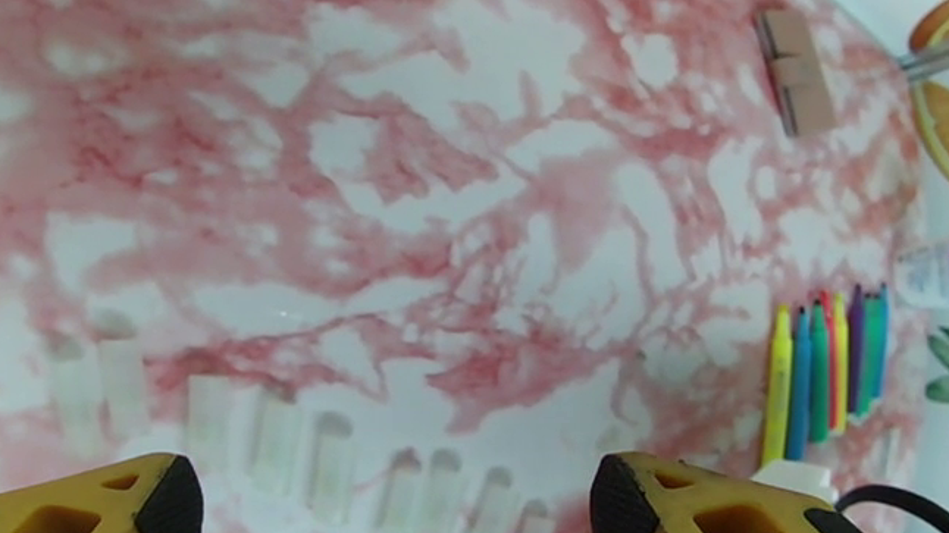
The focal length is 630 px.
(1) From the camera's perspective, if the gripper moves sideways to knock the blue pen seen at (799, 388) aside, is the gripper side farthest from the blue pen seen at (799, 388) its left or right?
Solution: Left.
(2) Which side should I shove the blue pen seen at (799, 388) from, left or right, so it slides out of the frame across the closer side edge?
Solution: Left.
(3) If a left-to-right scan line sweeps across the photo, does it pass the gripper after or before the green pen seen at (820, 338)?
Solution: Before.
